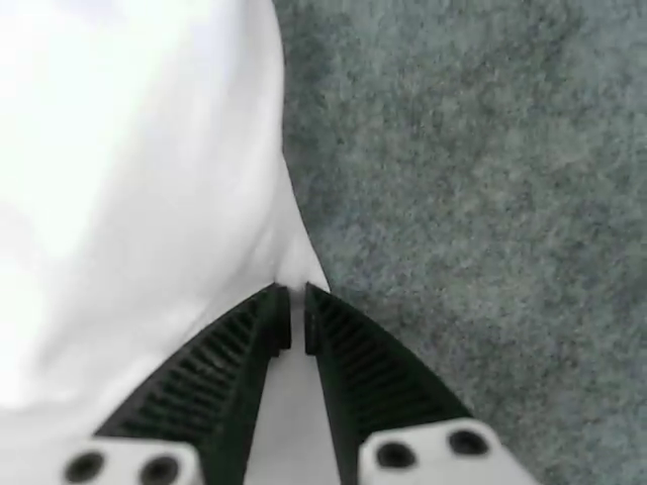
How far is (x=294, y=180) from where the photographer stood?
0.120 m

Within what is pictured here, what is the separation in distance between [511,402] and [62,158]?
140mm

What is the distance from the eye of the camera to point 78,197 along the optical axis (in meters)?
0.112

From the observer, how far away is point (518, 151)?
0.403 feet

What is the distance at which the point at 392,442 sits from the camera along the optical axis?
0.249 ft

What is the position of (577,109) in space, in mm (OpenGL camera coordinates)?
(69, 34, -122)

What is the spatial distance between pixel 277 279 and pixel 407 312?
3.8 cm

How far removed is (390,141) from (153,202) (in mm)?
63

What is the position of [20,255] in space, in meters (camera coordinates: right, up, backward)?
(-0.074, -0.005, -0.114)

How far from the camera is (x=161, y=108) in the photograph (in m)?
0.111

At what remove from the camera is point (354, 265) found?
0.126 metres

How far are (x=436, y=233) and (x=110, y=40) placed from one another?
94 mm

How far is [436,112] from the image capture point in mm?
119

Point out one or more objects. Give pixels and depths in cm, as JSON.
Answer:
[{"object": "white shirt", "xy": [132, 152], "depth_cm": 11.2}]

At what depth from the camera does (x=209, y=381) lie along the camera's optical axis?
0.305 feet
